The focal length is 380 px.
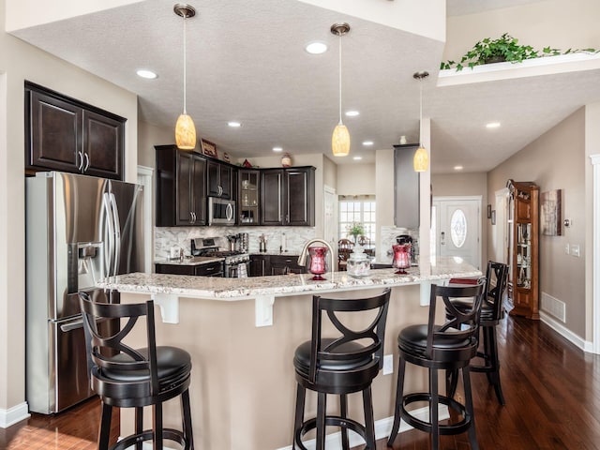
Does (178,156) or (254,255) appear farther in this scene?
(254,255)

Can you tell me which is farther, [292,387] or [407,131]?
[407,131]

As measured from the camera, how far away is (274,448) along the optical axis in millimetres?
2137

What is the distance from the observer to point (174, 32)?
252cm

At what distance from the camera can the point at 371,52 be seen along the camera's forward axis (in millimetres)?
2805

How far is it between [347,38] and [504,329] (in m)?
4.25

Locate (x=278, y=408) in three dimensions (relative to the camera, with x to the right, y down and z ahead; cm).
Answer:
(-12, 105, 216)

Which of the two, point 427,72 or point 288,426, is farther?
point 427,72

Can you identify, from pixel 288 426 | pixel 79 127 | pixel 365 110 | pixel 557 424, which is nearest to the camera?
pixel 288 426

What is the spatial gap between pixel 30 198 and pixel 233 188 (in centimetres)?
386

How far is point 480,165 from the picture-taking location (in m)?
8.12

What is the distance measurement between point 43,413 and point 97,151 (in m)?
2.07

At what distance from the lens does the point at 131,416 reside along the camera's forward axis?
7.40 feet

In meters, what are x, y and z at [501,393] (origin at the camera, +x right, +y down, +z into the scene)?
(1.53, 1.28, 2.86)

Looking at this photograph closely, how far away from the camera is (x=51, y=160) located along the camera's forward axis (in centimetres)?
284

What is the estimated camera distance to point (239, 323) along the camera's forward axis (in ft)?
6.75

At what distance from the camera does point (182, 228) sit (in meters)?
5.44

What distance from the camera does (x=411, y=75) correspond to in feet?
10.6

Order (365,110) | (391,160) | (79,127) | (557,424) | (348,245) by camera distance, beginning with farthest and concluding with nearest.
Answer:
(348,245) > (391,160) > (365,110) > (79,127) > (557,424)

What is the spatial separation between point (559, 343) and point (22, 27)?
5854mm

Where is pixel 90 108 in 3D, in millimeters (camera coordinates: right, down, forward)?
(-1789, -996, 3213)

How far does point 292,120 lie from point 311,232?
8.46 feet

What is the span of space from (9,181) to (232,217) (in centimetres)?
382
